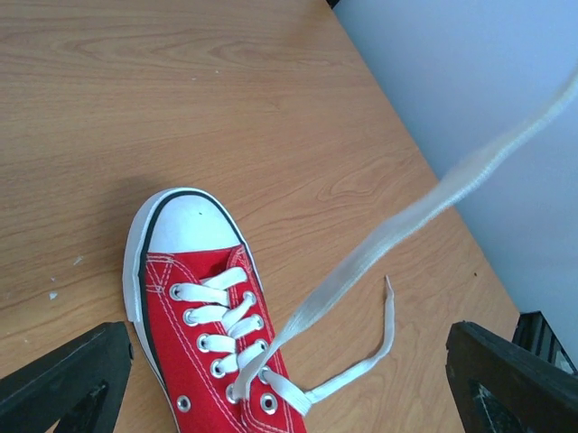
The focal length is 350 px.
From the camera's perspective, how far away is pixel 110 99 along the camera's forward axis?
0.915 ft

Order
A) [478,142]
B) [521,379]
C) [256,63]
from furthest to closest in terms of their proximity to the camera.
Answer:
[478,142]
[256,63]
[521,379]

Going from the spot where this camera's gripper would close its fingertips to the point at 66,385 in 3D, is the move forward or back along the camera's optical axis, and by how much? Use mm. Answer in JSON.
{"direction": "back", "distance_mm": 26}

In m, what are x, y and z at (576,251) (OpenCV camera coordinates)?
(0.476, 0.054, 0.571)

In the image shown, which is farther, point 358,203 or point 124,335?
point 358,203

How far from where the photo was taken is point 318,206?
0.382 m

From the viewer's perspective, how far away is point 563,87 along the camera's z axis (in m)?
0.527

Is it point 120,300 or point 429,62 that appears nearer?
point 120,300

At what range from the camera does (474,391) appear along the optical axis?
82 mm

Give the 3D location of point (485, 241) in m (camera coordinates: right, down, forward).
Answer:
(0.372, 0.043, 0.653)

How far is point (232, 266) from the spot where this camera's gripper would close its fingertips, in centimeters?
13.9

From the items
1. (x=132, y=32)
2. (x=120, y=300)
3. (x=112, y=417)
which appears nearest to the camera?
(x=112, y=417)

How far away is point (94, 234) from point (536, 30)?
2.151 feet

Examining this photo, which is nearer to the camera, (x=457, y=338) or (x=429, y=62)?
(x=457, y=338)

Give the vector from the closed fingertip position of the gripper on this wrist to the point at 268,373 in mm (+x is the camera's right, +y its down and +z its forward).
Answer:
(-10, 54, 105)

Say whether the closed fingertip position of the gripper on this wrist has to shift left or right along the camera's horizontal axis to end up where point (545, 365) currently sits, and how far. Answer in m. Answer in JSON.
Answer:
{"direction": "right", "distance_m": 0.049}

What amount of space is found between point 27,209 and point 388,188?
16.35 inches

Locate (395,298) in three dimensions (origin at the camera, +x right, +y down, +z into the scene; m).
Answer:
(0.124, 0.090, 0.398)

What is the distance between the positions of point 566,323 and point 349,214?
0.499 meters

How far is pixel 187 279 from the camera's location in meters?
0.206

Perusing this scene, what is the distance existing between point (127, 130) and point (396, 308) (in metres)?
0.319

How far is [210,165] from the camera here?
1.032ft

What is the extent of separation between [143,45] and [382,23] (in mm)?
508

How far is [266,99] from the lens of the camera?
40.8cm

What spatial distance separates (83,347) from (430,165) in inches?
27.41

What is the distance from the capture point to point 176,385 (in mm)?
185

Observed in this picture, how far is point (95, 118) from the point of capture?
26.4 cm
